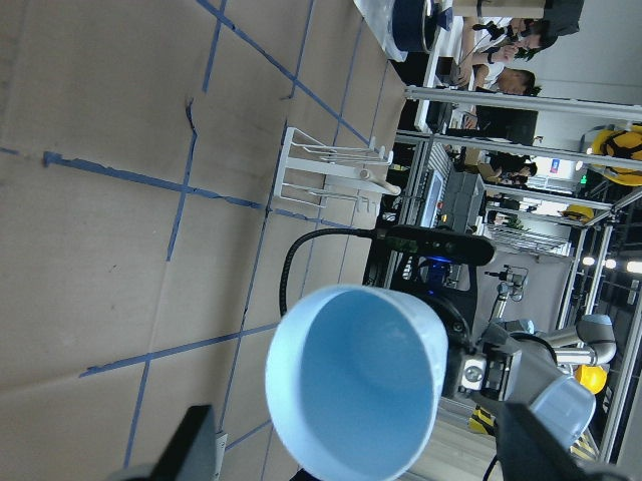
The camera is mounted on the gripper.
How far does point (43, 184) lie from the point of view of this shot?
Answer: Somewhere near 45 cm.
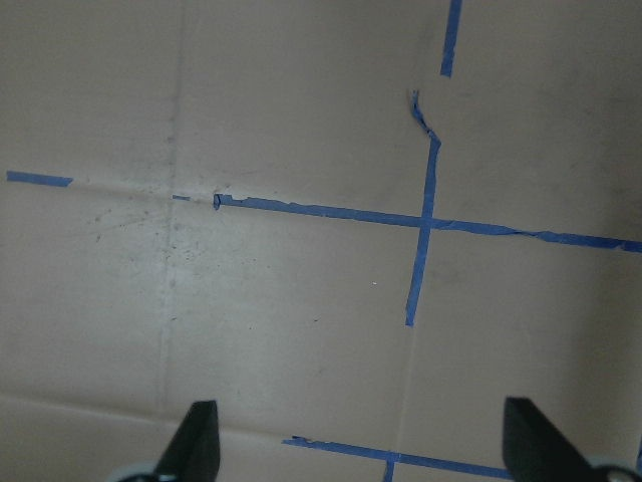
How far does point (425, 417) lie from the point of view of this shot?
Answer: Somewhere near 46 cm.
